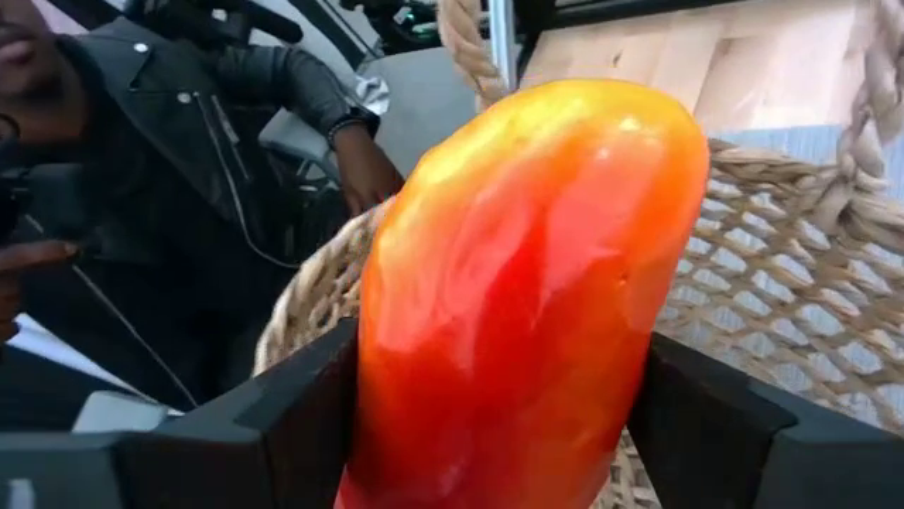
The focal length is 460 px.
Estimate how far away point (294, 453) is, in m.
0.067
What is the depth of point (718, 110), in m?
0.376
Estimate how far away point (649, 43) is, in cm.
44.4
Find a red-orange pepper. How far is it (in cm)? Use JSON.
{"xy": [523, 299], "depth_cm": 7.1}
